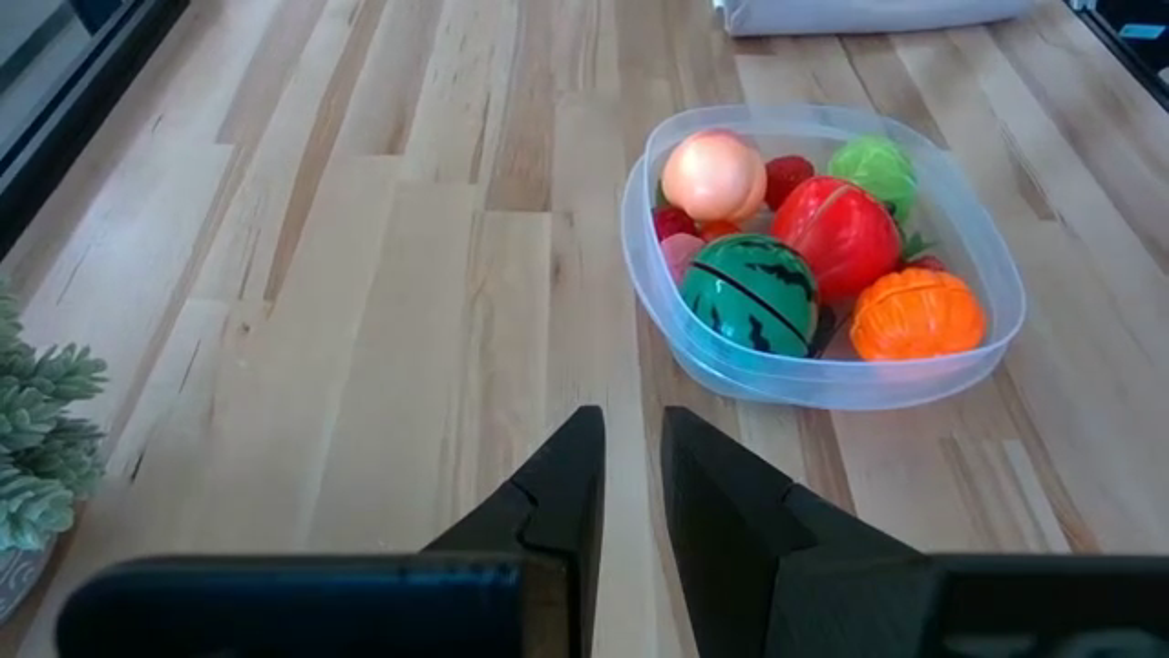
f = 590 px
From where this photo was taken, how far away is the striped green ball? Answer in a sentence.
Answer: The depth is 9.4 inches.
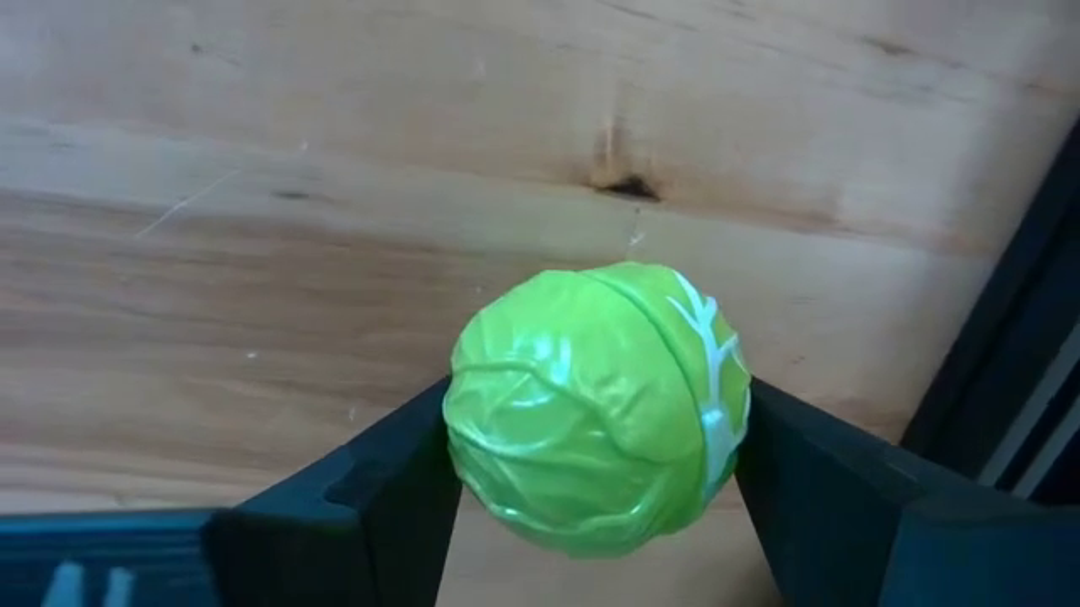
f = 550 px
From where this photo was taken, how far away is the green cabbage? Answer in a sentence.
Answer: The depth is 3.0 inches.
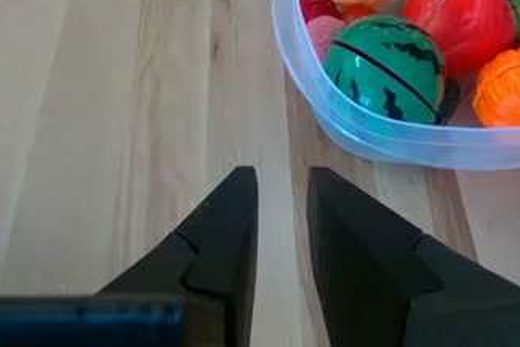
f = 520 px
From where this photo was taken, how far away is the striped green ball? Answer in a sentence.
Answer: The depth is 9.4 inches.
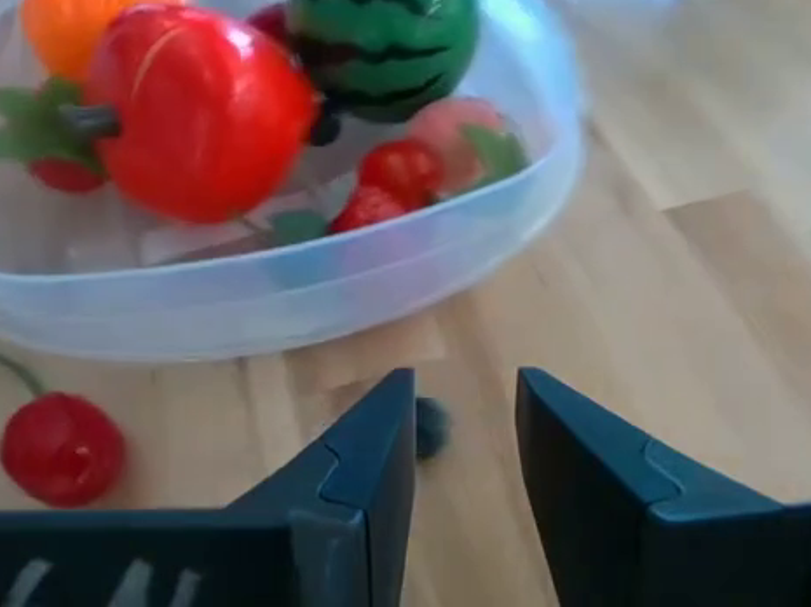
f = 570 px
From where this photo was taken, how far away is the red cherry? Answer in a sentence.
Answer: The depth is 4.8 inches.
